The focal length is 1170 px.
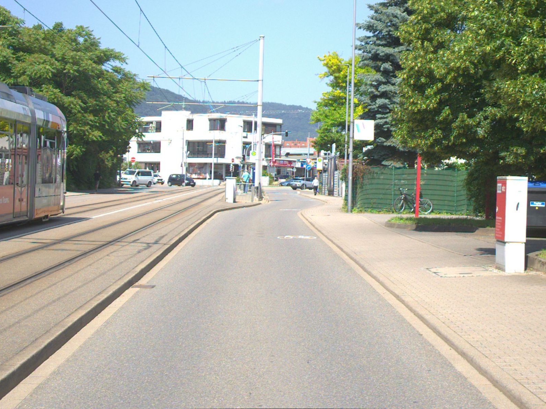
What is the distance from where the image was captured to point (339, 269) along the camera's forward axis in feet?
63.3

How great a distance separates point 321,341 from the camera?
11041mm

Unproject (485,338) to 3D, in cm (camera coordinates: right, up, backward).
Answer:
(199, -125, -1096)

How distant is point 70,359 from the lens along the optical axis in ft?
32.1

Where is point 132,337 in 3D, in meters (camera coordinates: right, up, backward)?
(-1.32, -1.25, -11.00)

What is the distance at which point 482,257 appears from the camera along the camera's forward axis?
2079cm

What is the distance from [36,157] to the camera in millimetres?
27805

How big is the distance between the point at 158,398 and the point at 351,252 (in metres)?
15.6

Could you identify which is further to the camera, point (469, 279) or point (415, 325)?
point (469, 279)

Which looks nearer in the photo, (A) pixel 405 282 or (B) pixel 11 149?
(A) pixel 405 282

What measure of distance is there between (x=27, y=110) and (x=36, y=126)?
84 centimetres

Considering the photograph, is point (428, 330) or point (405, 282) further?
point (405, 282)

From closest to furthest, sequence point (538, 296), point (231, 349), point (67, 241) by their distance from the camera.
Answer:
point (231, 349) < point (538, 296) < point (67, 241)

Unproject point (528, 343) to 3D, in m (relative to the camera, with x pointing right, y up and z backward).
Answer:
(2.34, -1.27, -10.67)

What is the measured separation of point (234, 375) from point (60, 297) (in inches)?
178

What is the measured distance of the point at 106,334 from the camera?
37.0ft

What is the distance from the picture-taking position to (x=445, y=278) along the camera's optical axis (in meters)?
17.0

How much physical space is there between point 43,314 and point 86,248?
9.63 m

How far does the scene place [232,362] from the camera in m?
9.73

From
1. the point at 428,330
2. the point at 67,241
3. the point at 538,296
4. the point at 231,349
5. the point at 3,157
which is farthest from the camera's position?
the point at 3,157

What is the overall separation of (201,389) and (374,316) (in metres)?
4.78

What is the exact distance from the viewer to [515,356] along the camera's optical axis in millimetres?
9974

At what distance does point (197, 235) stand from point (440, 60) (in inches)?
303
